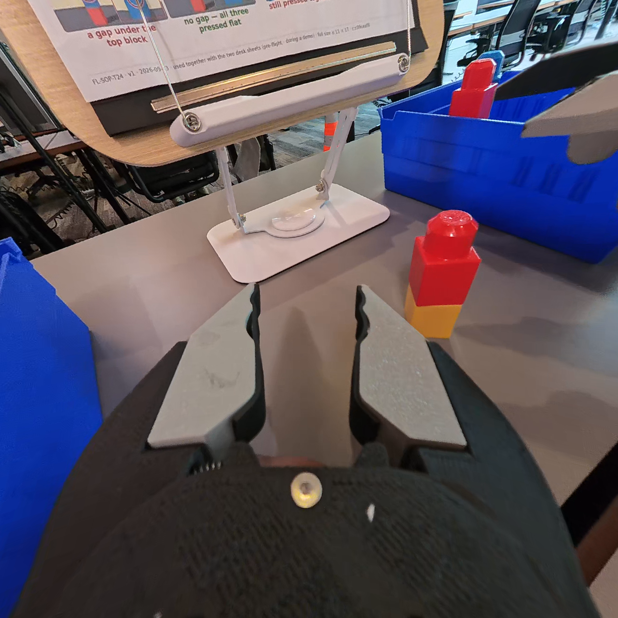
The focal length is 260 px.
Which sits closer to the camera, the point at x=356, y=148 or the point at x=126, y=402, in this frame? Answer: the point at x=126, y=402
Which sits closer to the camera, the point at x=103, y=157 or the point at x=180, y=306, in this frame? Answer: the point at x=180, y=306
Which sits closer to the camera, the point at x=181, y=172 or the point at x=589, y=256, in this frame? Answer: the point at x=589, y=256
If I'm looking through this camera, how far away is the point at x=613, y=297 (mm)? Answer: around 209 millimeters
